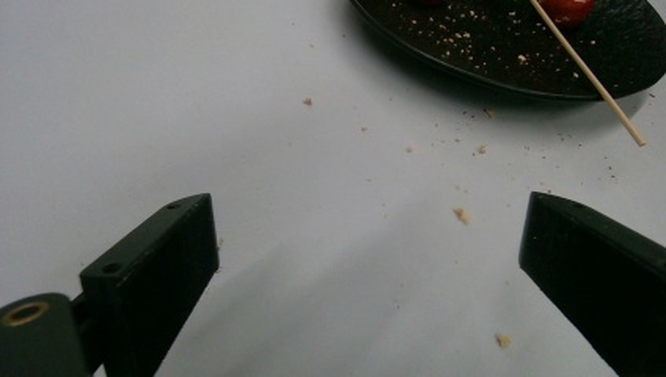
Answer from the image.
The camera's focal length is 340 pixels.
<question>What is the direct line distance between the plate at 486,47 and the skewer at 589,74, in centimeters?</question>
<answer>5.5 centimeters</answer>
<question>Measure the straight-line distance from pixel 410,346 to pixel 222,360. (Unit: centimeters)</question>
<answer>Estimated: 6.1 centimeters.</answer>
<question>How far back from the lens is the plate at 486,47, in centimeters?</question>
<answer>Roughly 20.0 centimeters from the viewpoint.</answer>
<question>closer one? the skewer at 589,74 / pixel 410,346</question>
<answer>Pixel 410,346 is nearer.</answer>
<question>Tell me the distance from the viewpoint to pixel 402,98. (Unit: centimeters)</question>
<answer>Close to 18.2 centimeters.</answer>
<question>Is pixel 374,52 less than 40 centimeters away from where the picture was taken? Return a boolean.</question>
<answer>true</answer>
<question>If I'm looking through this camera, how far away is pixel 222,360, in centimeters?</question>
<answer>Somewhere near 10.6 centimeters.</answer>
